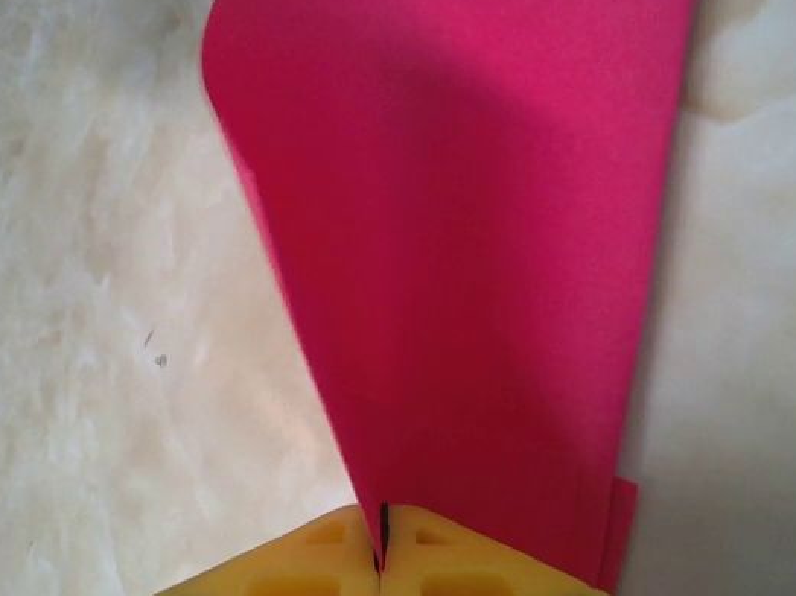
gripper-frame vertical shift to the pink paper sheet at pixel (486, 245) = up: 4.0 centimetres
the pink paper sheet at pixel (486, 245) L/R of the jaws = right
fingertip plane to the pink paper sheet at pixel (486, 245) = 2.2 centimetres
